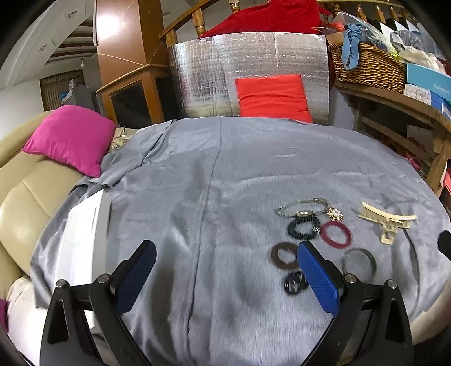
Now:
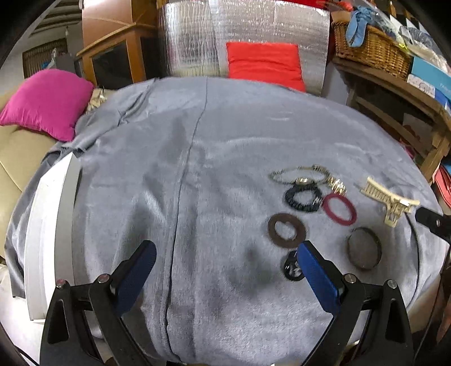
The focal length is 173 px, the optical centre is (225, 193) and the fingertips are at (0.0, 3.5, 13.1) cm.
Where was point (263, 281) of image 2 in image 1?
[267, 296]
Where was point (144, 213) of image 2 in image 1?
[172, 245]
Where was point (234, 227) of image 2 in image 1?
[245, 255]
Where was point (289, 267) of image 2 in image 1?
[289, 285]
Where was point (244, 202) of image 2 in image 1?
[254, 234]
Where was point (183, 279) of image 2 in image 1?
[203, 295]
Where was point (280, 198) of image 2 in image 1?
[283, 230]
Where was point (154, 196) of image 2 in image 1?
[180, 231]
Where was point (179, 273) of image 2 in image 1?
[201, 290]
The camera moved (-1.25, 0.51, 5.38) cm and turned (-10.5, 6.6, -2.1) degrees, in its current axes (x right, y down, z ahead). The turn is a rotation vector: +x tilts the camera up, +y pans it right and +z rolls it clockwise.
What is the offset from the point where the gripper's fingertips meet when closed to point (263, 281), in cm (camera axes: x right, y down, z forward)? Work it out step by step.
Match in image 1: (267, 296)
Lens distortion: too large to triangulate
Depth ≈ 15.9 cm
Right of the camera ≈ 3.9 cm
Down from the camera ≈ 9.1 cm
From the fingertips = (right, down, depth) − fingertips = (3.9, 9.1, 15.9) − (0.0, 3.5, 13.1) = (3.9, 5.6, 2.8) cm
Between the fingers? no
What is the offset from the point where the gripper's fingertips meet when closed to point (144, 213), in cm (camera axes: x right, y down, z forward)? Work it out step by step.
Match in image 1: (172, 245)
Lens distortion: small
Corrected for the turn = (172, 245) rotated by (10.5, -6.6, 2.1) degrees = (150, 211)
Parallax in x = 150 − 144 = 6 px, too small to triangulate
Depth ≈ 20.9 cm
Right of the camera ≈ -10.6 cm
Down from the camera ≈ 2.6 cm
From the fingertips = (right, down, depth) − fingertips = (-10.6, 2.6, 20.9) − (0.0, 3.5, 13.1) = (-10.6, -0.9, 7.8) cm
Between the fingers? no
